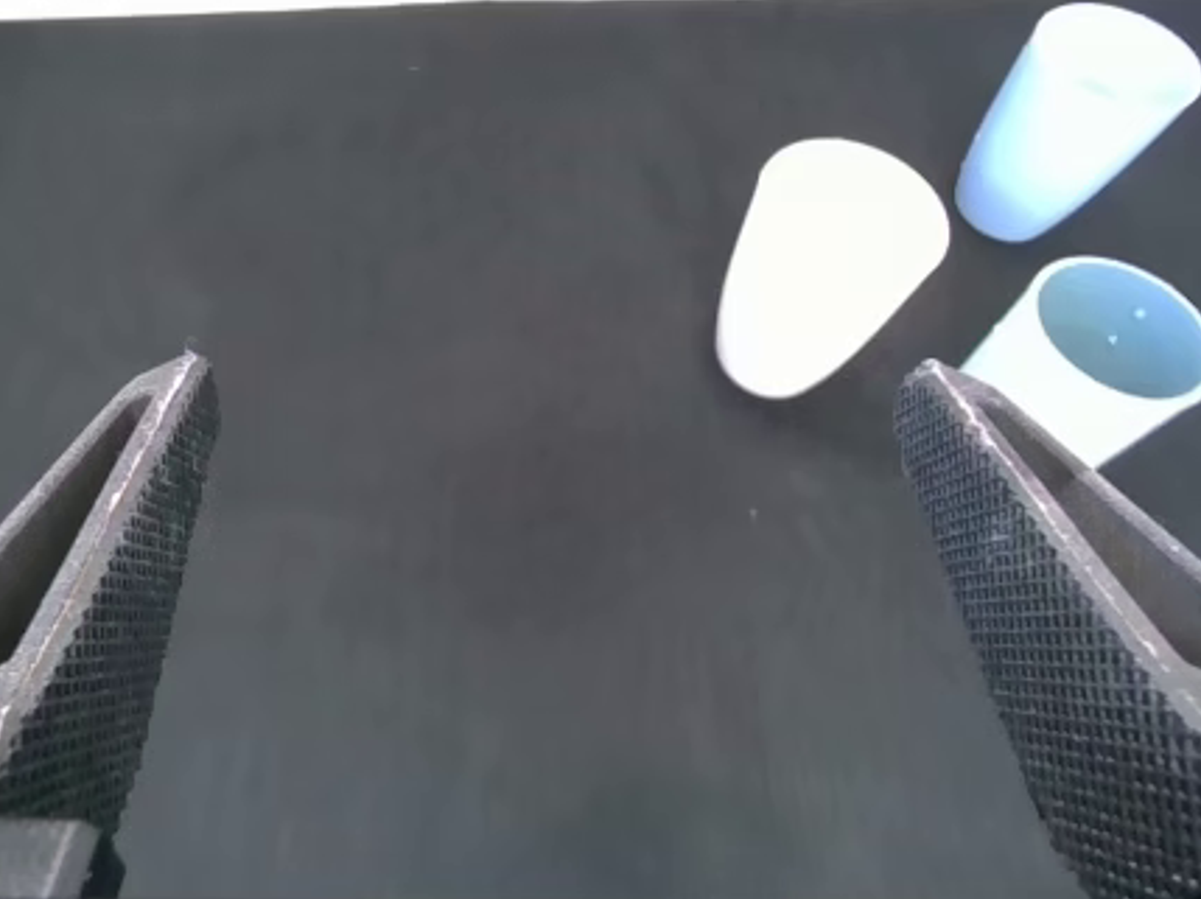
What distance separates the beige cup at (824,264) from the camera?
0.366 m
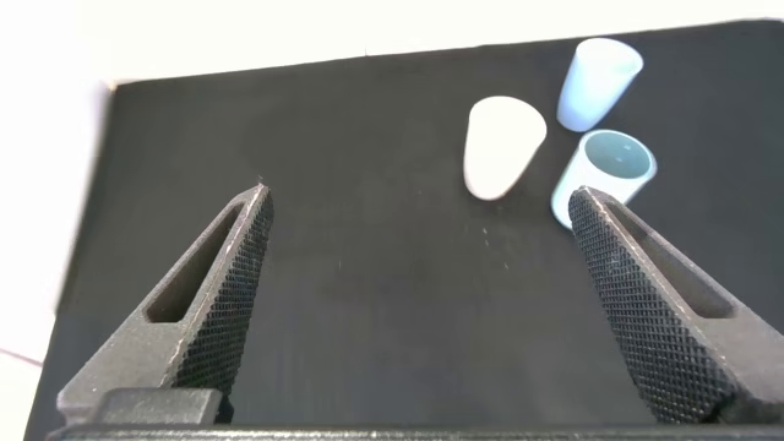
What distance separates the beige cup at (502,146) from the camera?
0.406 m
